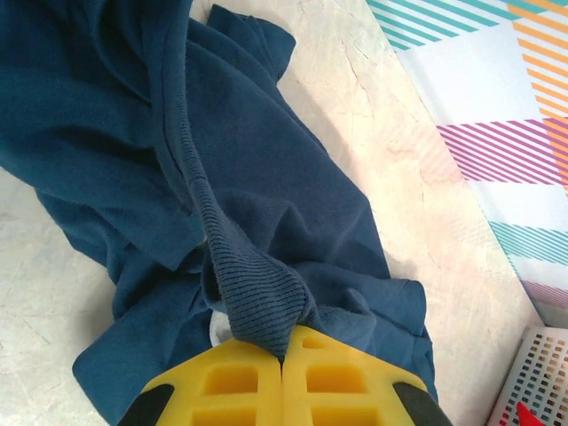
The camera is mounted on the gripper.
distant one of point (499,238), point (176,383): Point (499,238).
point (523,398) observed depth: 47.6 cm.
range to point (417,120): 29.5 cm.
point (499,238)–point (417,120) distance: 25.3 cm.
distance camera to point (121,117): 14.4 cm.
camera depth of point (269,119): 18.9 cm.
